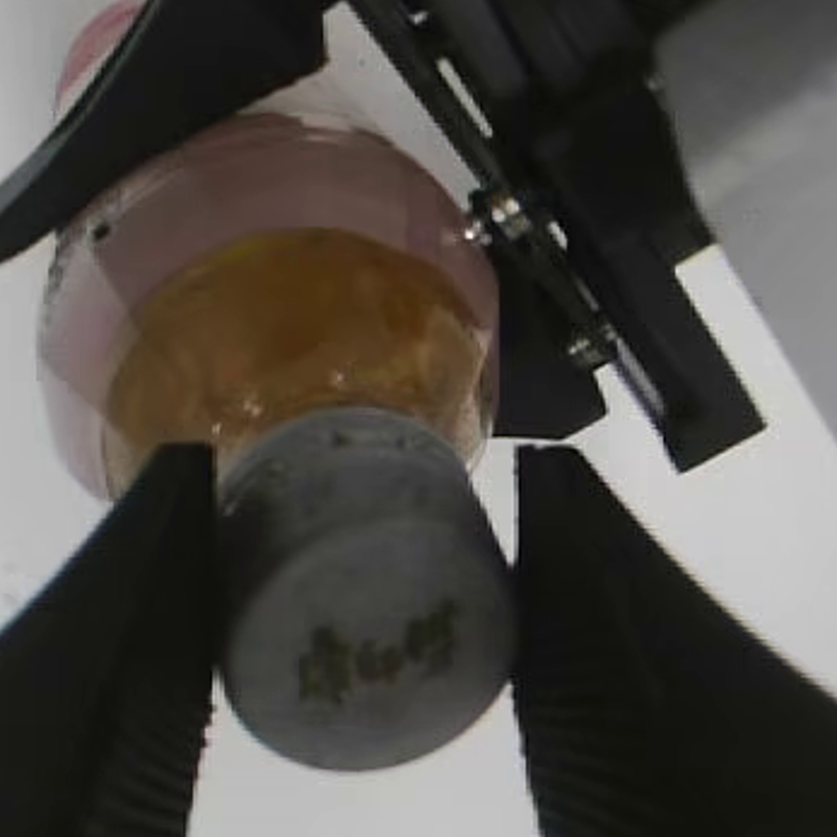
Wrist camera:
What is the separation between the fingertips and the grey cap at (x=365, y=609)?
Answer:
0.7 in
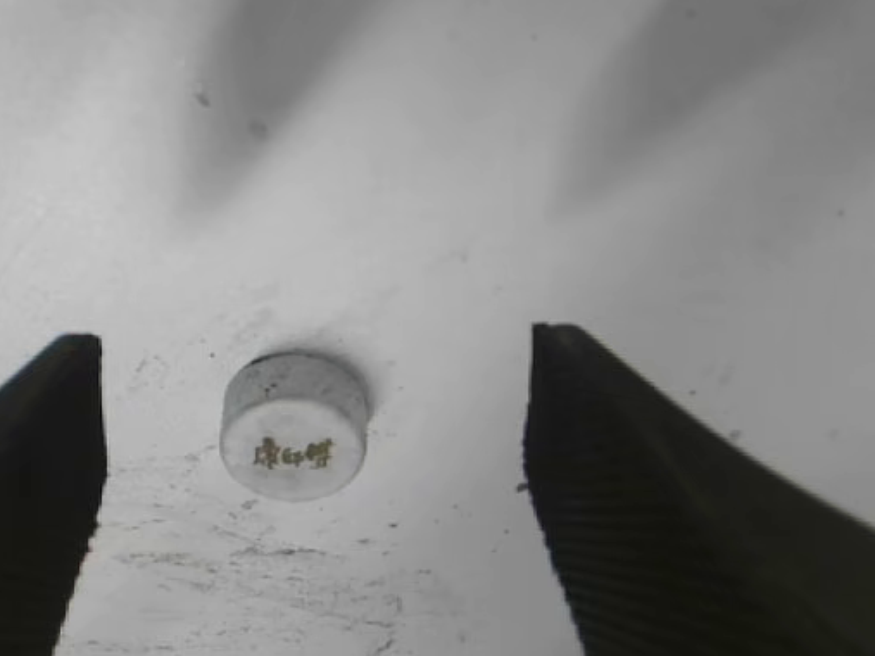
What is the separation between the fingertips and the cap at (x=297, y=427)?
Answer:
1.8 in
